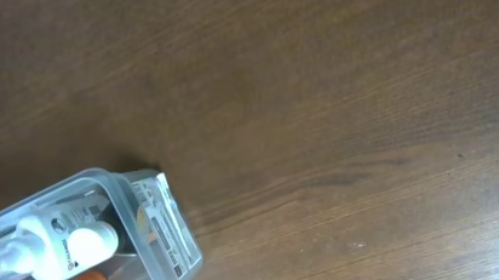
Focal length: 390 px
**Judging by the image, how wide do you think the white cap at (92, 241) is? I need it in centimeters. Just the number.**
3.5

